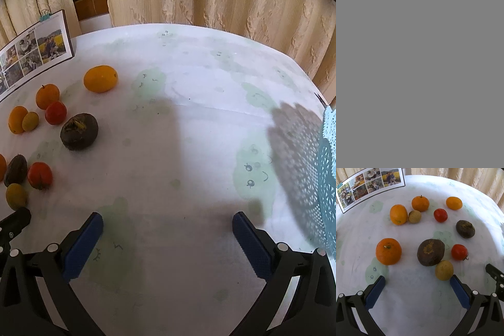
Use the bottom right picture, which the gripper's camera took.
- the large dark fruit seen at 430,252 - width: 0.037 m.
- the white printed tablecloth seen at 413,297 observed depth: 0.102 m.
